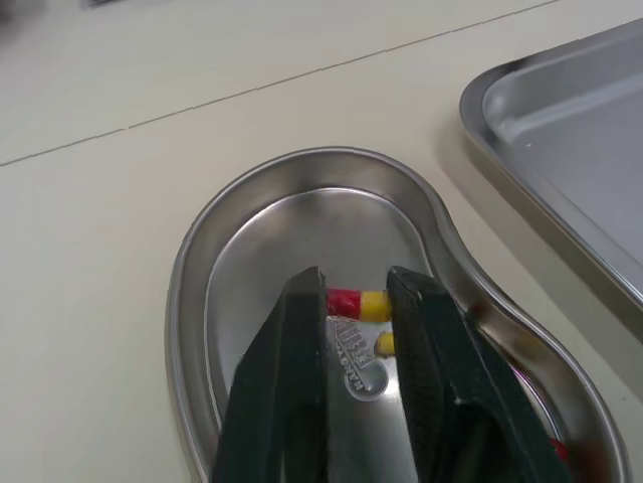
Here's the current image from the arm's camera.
**From the camera's point of view, is the dish-side red-and-yellow capsule at column 357, row 303 or point column 297, row 172 farther away?**
Of the two, point column 297, row 172 and the dish-side red-and-yellow capsule at column 357, row 303, the farther is point column 297, row 172.

**Compare point column 541, row 69 with point column 243, row 294: which one is closer to the camera?**
Of point column 541, row 69 and point column 243, row 294, the shallower in depth is point column 243, row 294.

**Let me know the depth of point column 281, row 252.**
In this image, the depth of point column 281, row 252 is roughly 16.8 centimeters.

**From where the camera is, is point column 147, row 361 the more distant one compared to point column 266, row 98?**
No.

**Quick one: depth of point column 89, row 283?**
The camera is separated from point column 89, row 283 by 16.8 centimeters.

**how far between point column 89, row 283 and the dish-side red-and-yellow capsule at column 357, row 303**
The distance of point column 89, row 283 from the dish-side red-and-yellow capsule at column 357, row 303 is about 11.6 centimeters.

**Any idea how far point column 297, row 172 is from point column 541, row 69?**
Going straight from point column 297, row 172 to point column 541, row 69 covers 14.1 centimeters.

